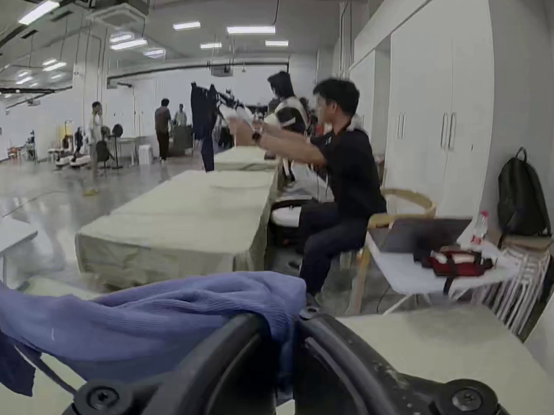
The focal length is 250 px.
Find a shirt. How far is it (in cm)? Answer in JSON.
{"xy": [352, 170], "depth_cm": 121.9}
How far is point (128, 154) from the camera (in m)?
5.763
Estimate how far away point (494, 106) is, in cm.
108.3
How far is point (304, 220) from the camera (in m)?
1.640
